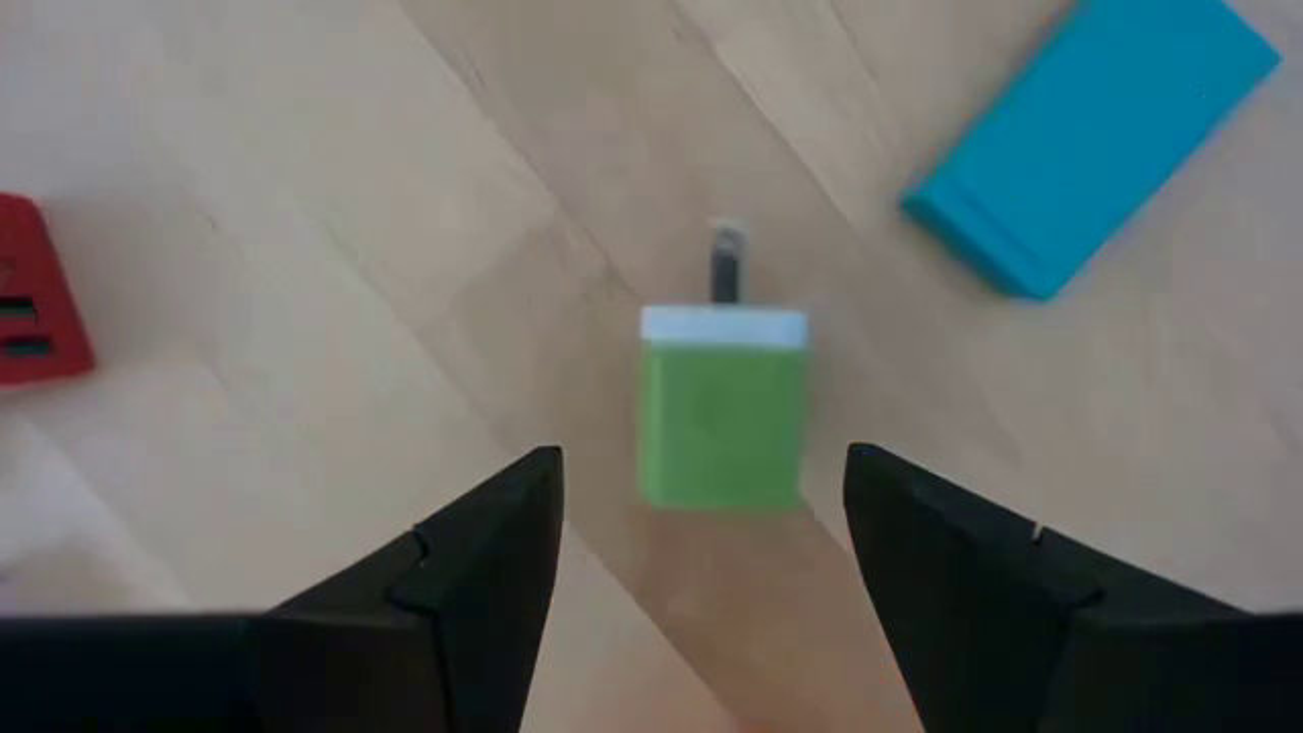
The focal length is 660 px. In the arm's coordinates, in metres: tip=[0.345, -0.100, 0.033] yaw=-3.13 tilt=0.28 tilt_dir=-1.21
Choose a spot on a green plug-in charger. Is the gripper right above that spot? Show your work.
Green plug-in charger: pixel (725, 349)
Spot straight below the gripper: (713, 457)
Gap right in the picture ≈ 0.002 m
Gap up in the picture ≈ 0.021 m
Picture right, in the arm's axes = (cos(yaw), sin(yaw)) = (cos(-3.13), sin(-3.13)) = (-1.000, -0.012)
Picture up, in the arm's axes = (-sin(yaw), cos(yaw)) = (0.012, -1.000)
Move = gap right · picture right + gap up · picture up = 0.002 · (-1.000, -0.012) + 0.021 · (0.012, -1.000) = (-0.002, -0.021) m
Goal = tip + move = (0.345, -0.100) + (-0.002, -0.021) = (0.343, -0.121) m
Distance to move = √((-0.002)² + (-0.021)²) = 0.021 m
Lined up (within 0.02 m)? 0.021 ≥ 0.02, so no
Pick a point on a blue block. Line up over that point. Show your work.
Blue block: pixel (1151, 64)
Spot straight below the gripper: (713, 457)
Gap right in the picture ≈ 0.081 m
Gap up in the picture ≈ 0.074 m
Picture right, in the arm's axes = (cos(yaw), sin(yaw)) = (cos(-3.13), sin(-3.13)) = (-1.000, -0.012)
Picture up, in the arm's axes = (-sin(yaw), cos(yaw)) = (0.012, -1.000)
Move = gap right · picture right + gap up · picture up = 0.081 · (-1.000, -0.012) + 0.074 · (0.012, -1.000) = (-0.080, -0.075) m
Goal = tip + move = (0.345, -0.100) + (-0.080, -0.075) = (0.265, -0.175) m
Distance to move = √((-0.080)² + (-0.075)²) = 0.110 m
Already lined up (within 0.02 m)? 0.110 ≥ 0.02, so no
